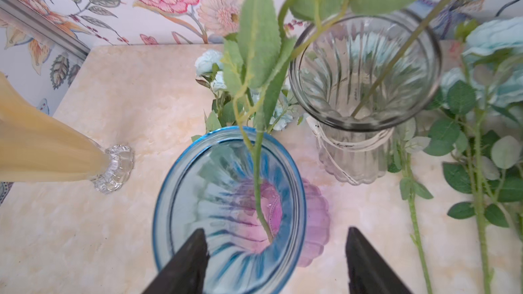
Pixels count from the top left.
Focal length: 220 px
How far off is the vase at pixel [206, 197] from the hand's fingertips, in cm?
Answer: about 8.2 centimeters
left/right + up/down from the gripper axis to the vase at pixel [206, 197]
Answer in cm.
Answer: left: 5.0 centimeters and down: 3.2 centimeters
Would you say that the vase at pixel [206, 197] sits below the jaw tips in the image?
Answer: no
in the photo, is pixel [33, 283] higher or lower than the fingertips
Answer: lower
